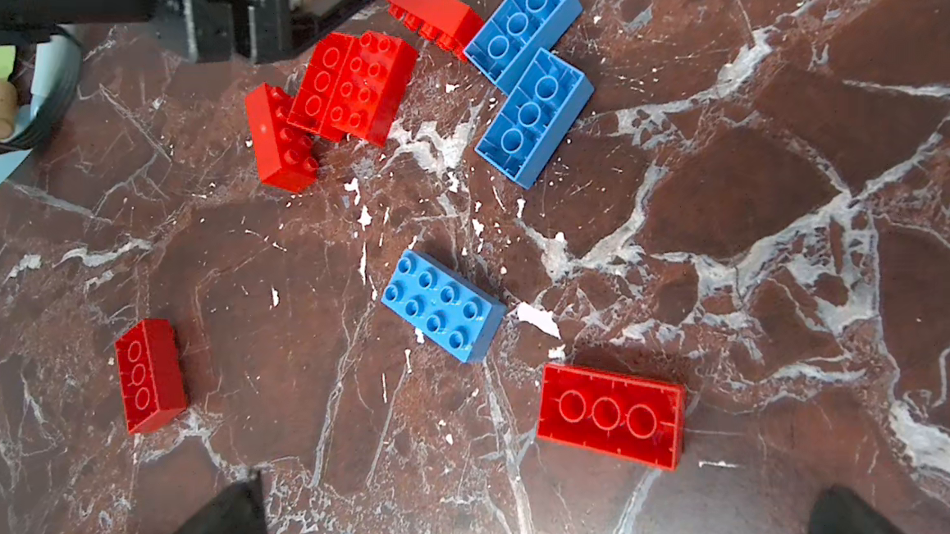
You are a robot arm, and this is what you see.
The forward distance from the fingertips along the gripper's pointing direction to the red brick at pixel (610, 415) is 0.121 m.
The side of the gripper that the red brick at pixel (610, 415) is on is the right.
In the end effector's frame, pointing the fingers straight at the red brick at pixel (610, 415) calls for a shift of 0.036 m right and 0.109 m down.
